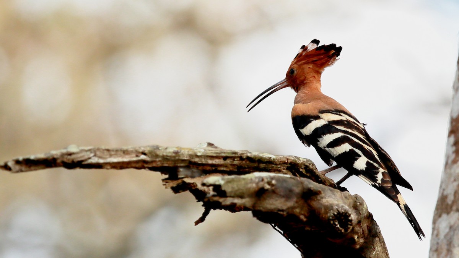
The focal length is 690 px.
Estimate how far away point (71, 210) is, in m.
0.90
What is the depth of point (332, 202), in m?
0.50
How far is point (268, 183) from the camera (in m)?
0.46
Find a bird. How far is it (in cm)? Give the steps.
Position in the image: (337, 127)
Endpoints: (290, 65), (420, 239)
Size in pixels = sqrt((420 - 290)^2 + (239 - 65)^2) = 217 px
Actual size: about 22.0 cm
Depth = focal length * actual size / size in pixels = 690 * 22.0 / 217 = 70.0 cm
